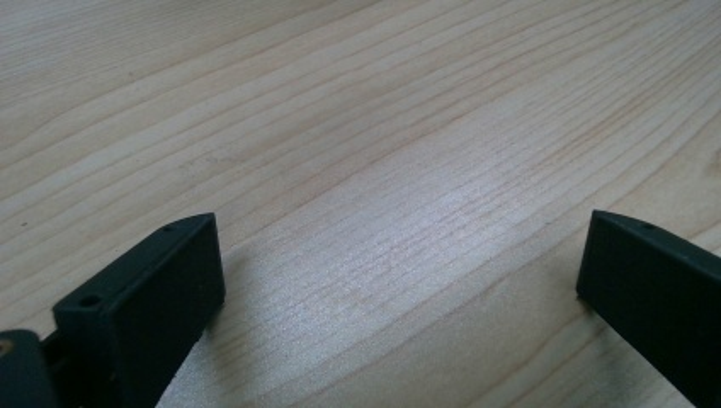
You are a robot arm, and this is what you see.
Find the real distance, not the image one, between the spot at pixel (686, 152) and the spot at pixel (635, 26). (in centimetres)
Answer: 7.1
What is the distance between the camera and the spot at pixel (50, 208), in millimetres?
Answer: 127
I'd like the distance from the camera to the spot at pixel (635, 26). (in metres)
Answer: 0.168
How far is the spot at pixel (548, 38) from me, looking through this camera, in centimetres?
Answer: 16.4
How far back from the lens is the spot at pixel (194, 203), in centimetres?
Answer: 12.7
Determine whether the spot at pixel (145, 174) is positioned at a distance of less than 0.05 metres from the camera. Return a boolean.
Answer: False
